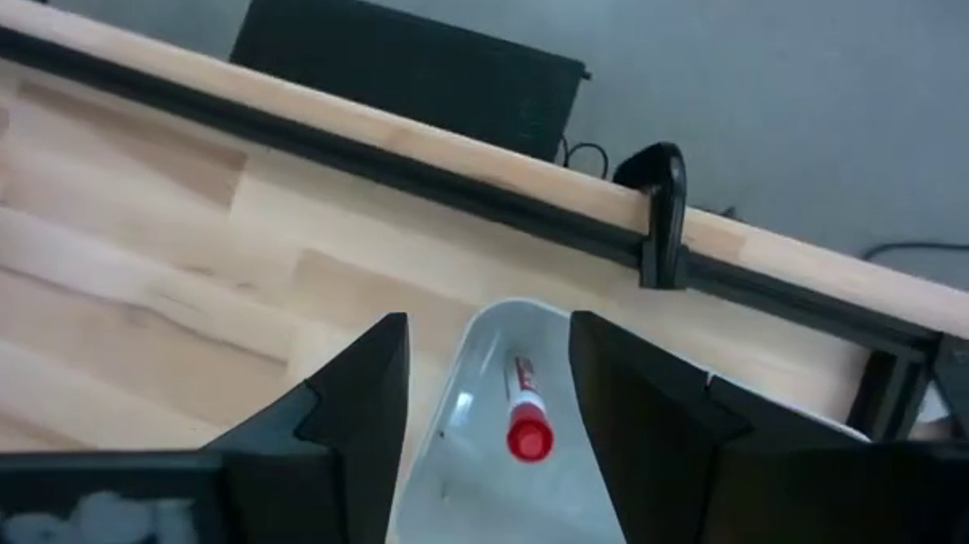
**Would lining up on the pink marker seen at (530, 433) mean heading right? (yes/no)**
yes

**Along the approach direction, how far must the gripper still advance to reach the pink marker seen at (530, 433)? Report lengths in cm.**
7.1cm or so.

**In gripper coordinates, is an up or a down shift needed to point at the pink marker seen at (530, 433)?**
Move down.

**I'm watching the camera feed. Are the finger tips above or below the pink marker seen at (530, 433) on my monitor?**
In the picture, the finger tips are above the pink marker seen at (530, 433).

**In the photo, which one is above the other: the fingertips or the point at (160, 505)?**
In the photo, the fingertips are above the point at (160, 505).

